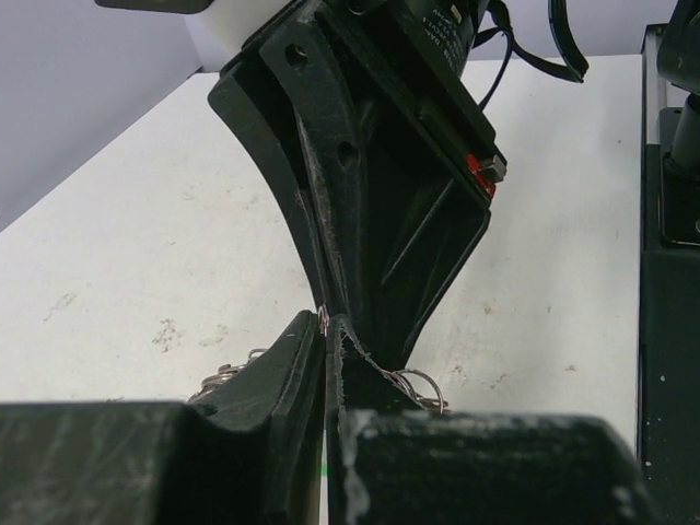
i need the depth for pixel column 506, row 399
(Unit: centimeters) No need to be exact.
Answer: Roughly 30 centimeters from the viewpoint.
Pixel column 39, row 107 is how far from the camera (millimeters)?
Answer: Somewhere near 652 millimeters.
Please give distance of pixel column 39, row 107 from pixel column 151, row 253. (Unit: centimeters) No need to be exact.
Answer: The distance is about 35 centimeters.
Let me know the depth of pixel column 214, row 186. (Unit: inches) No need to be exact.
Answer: About 22 inches.
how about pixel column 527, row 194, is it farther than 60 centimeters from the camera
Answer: No
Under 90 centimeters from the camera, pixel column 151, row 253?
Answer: Yes
